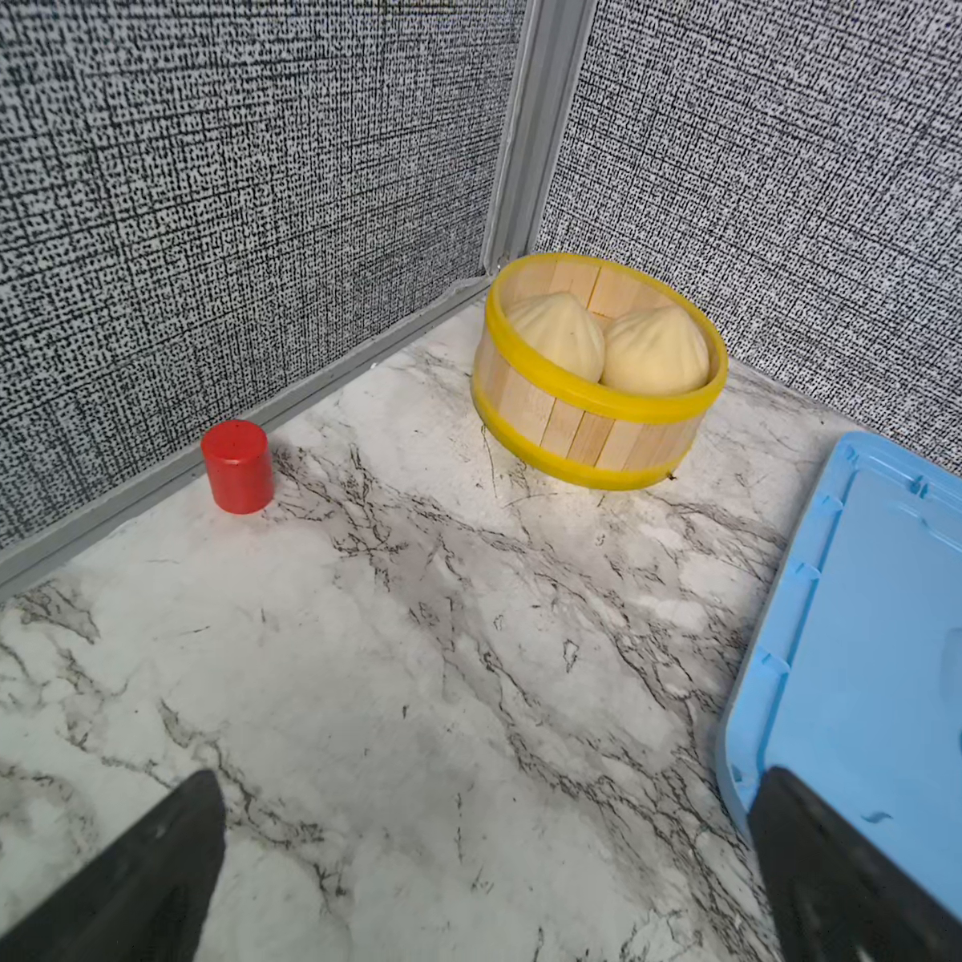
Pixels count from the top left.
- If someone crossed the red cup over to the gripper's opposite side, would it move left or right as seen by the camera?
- Right.
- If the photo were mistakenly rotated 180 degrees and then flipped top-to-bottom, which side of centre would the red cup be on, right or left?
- Right.
